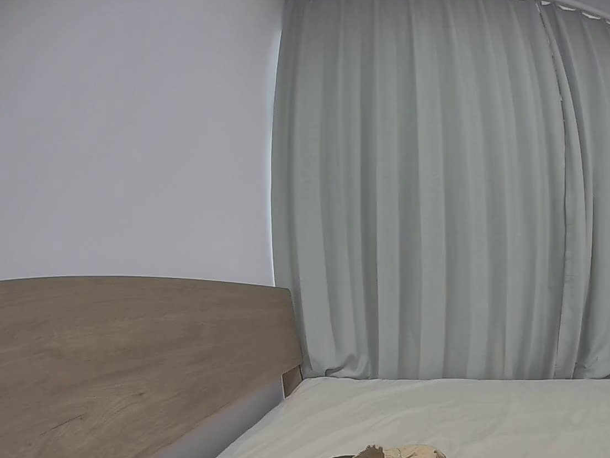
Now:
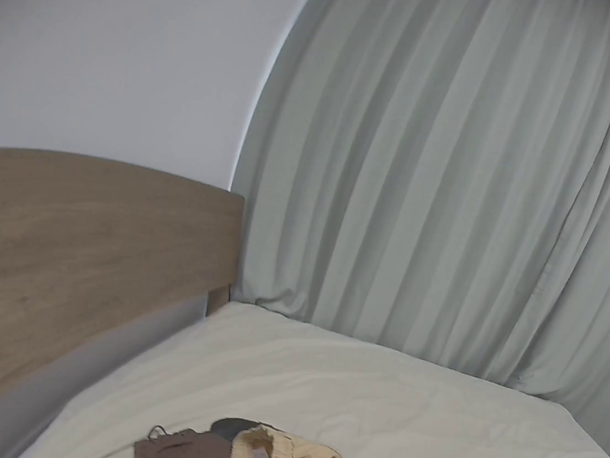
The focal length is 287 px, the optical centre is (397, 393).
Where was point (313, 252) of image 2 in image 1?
[362, 316]
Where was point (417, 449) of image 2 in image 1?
[507, 447]
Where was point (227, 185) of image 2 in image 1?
[272, 283]
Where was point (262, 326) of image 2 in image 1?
[338, 390]
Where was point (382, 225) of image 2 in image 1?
[411, 273]
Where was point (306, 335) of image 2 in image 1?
[378, 387]
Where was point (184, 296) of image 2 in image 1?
[266, 381]
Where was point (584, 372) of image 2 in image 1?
out of view
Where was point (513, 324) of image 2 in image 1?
[559, 317]
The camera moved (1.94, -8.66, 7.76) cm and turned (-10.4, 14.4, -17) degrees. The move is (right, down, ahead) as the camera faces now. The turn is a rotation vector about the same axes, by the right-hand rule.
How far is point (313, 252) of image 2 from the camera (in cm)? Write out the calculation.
Same point in image 1: (362, 316)
Lens distortion: too large to triangulate
Depth by eye ≈ 116.3 cm
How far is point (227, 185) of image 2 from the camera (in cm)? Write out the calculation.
Same point in image 1: (272, 283)
Lens distortion: too large to triangulate
Depth by eye ≈ 91.8 cm
